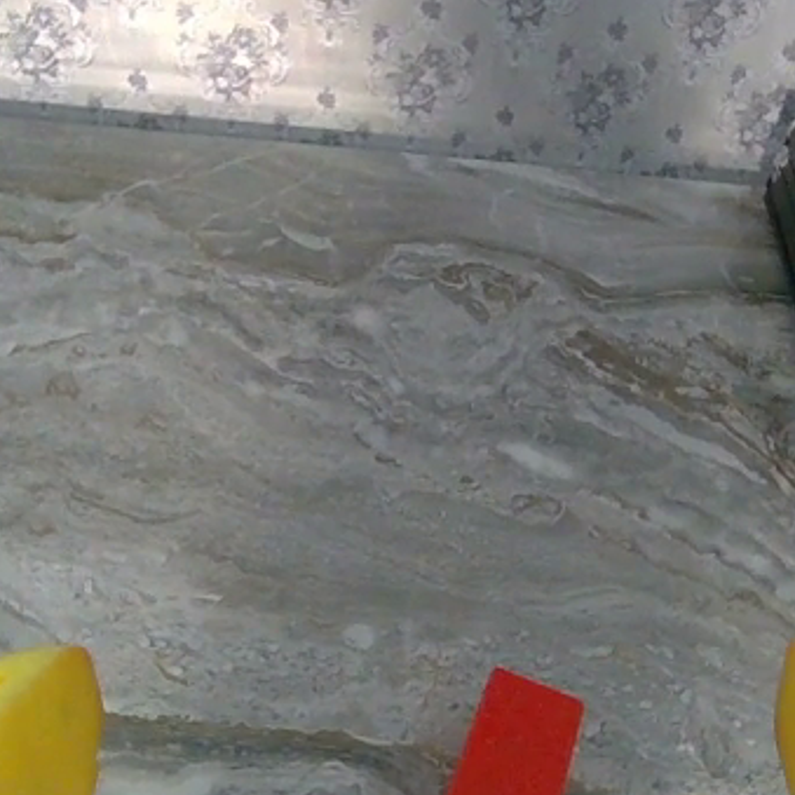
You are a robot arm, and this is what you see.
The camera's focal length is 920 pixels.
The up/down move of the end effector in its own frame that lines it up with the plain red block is 15cm down.
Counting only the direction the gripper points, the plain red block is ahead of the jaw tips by 11cm.
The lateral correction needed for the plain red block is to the right.
